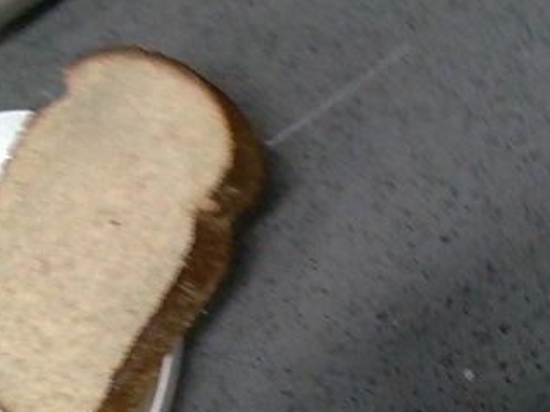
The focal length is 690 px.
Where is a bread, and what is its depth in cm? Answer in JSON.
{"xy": [92, 262], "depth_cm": 23.0}
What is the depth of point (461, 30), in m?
0.23
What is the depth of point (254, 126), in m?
0.26
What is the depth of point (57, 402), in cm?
22.7
